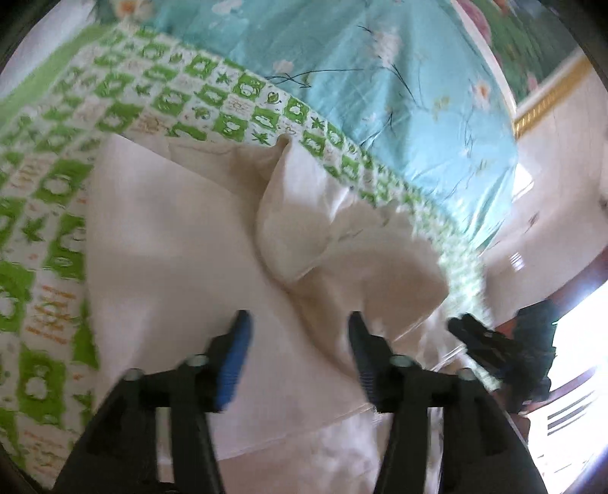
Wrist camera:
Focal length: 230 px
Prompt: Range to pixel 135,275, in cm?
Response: The depth is 10.9 centimeters.

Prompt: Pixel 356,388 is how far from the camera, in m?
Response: The camera is 0.195 meters from pixel 356,388.

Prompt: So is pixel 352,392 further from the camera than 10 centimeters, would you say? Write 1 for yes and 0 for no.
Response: 1

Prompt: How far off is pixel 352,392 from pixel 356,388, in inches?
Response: 0.3 inches or so.

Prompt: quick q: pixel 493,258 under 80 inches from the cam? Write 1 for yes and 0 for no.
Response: 1

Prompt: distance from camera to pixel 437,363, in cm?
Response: Depth: 26.0 centimeters.

